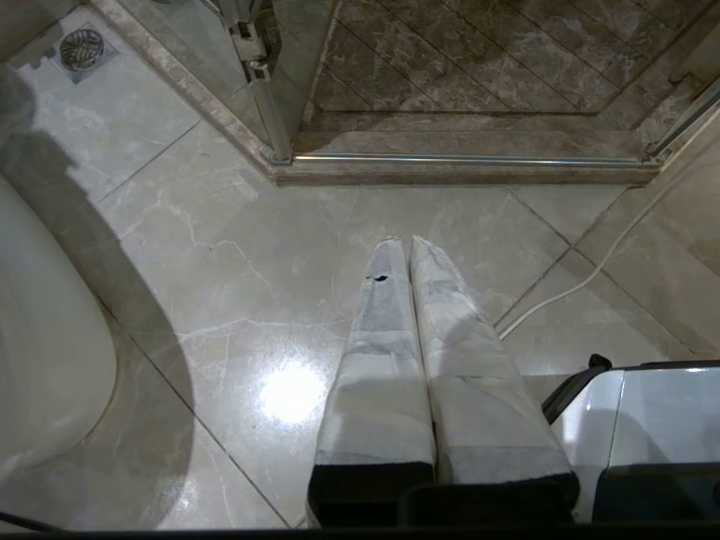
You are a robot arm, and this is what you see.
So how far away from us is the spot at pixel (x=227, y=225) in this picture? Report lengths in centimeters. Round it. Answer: 82 centimeters.
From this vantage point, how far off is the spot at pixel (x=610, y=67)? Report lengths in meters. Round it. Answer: 0.86 meters.
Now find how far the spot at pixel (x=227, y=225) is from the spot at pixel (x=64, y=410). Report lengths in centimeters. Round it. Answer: 36 centimeters.
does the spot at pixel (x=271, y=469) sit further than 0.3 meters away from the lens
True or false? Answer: True.
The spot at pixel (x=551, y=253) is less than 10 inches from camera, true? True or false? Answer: False.
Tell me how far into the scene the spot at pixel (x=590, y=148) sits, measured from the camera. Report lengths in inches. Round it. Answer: 32 inches.
